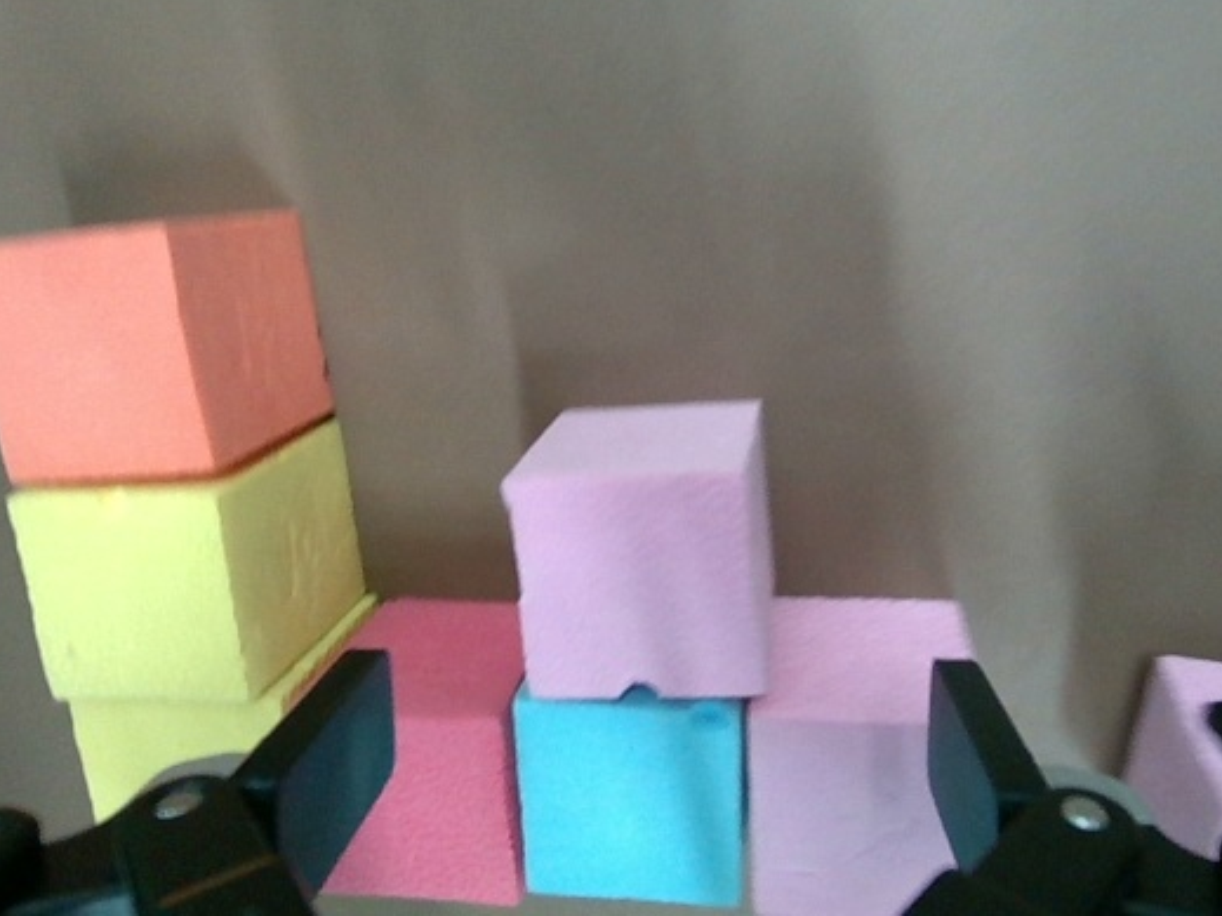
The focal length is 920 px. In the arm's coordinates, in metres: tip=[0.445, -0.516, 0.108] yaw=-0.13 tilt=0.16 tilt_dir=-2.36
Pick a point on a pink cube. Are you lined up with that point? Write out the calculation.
Pink cube: at (636, 505)
Where the gripper would land: (698, 580)
Offset right in the image ~ -0.014 m
Offset up in the image ~ 0.019 m
Image right, in the arm's axes = (cos(yaw), sin(yaw)) = (cos(-0.13), sin(-0.13)) = (0.992, -0.130)
Image up, in the arm's axes = (-sin(yaw), cos(yaw)) = (0.130, 0.992)
Move = offset right * image right + offset up * image up = -0.014 * (0.992, -0.130) + 0.019 * (0.130, 0.992) = (-0.011, 0.021) m
New position = tip + move = (0.445, -0.516) + (-0.011, 0.021) = (0.434, -0.495) m
Distance to move = sqrt((-0.011)**2 + 0.021**2) = 0.024 m
Lined up (within 0.02 m)? 0.024 >= 0.02, so no
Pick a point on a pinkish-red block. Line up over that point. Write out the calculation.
Pinkish-red block: at (151, 349)
Where the gripper would land: (698, 580)
Offset right in the image ~ -0.132 m
Offset up in the image ~ 0.054 m
Image right, in the arm's axes = (cos(yaw), sin(yaw)) = (cos(-0.13), sin(-0.13)) = (0.992, -0.130)
Image up, in the arm's axes = (-sin(yaw), cos(yaw)) = (0.130, 0.992)
Move = offset right * image right + offset up * image up = -0.132 * (0.992, -0.130) + 0.054 * (0.130, 0.992) = (-0.124, 0.071) m
New position = tip + move = (0.445, -0.516) + (-0.124, 0.071) = (0.321, -0.445) m
Distance to move = sqrt((-0.124)**2 + 0.071**2) = 0.143 m
Lined up already (within 0.02 m)? 0.143 >= 0.02, so no
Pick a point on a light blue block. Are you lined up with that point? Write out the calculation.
Light blue block: at (632, 780)
Where the gripper would land: (698, 580)
Offset right in the image ~ -0.019 m
Offset up in the image ~ -0.056 m
Image right, in the arm's axes = (cos(yaw), sin(yaw)) = (cos(-0.13), sin(-0.13)) = (0.992, -0.130)
Image up, in the arm's axes = (-sin(yaw), cos(yaw)) = (0.130, 0.992)
Move = offset right * image right + offset up * image up = -0.019 * (0.992, -0.130) + (-0.056) * (0.130, 0.992) = (-0.026, -0.053) m
New position = tip + move = (0.445, -0.516) + (-0.026, -0.053) = (0.419, -0.569) m
Distance to move = sqrt((-0.026)**2 + (-0.053)**2) = 0.059 m
Lined up (within 0.02 m)? 0.059 >= 0.02, so no
